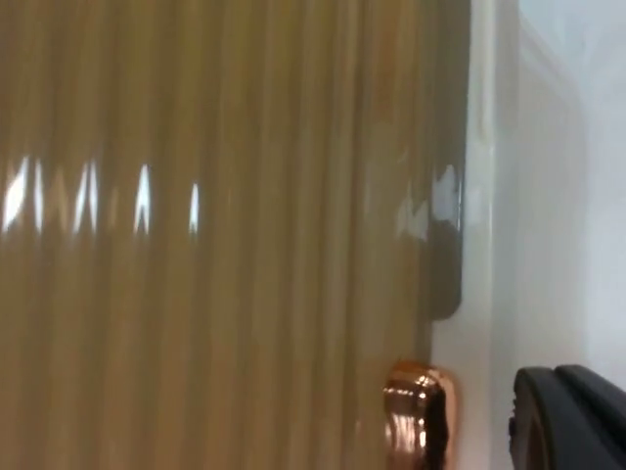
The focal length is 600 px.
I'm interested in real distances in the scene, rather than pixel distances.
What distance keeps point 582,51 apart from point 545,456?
7.50 inches

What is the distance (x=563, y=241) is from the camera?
24.5 cm

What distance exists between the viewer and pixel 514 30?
265 millimetres

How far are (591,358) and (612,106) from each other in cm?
9.9

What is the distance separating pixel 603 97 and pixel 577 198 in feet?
0.13

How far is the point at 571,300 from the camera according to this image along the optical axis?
0.24 meters

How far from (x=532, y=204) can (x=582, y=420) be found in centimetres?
14.8

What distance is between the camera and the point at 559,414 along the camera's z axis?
0.12 metres

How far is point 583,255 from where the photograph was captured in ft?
0.79

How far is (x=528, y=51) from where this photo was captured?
0.26 metres

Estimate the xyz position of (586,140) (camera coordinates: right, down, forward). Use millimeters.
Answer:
(109, -42, 244)

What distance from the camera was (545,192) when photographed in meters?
0.25

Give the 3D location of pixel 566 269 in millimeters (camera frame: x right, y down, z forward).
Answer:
(101, 10, 243)

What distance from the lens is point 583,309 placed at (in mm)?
239

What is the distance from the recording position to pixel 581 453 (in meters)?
0.11

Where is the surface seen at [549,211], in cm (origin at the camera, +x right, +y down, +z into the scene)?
(9.6, -1.4, 24.8)
